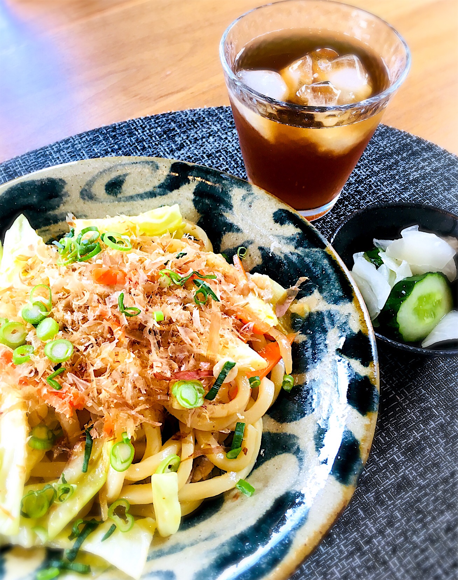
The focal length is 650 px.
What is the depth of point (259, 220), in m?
0.309
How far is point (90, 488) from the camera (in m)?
0.245
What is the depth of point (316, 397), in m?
0.264
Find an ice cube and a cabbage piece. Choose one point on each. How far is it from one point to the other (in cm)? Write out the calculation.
Ice cube: at (265, 83), depth ~ 32.3 cm
Cabbage piece: at (138, 222), depth ~ 30.7 cm
Gap in the image plane ~ 9.4 cm
Depth gap = 32.3 - 30.7 = 1.6 cm
Total distance = sqrt(gap in the image plane**2 + depth gap**2) = sqrt(9.4**2 + 1.6**2) = 9.5 cm
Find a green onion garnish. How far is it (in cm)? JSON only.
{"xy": [184, 278], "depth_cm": 27.9}
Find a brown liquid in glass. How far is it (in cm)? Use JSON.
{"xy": [296, 144], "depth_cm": 31.5}
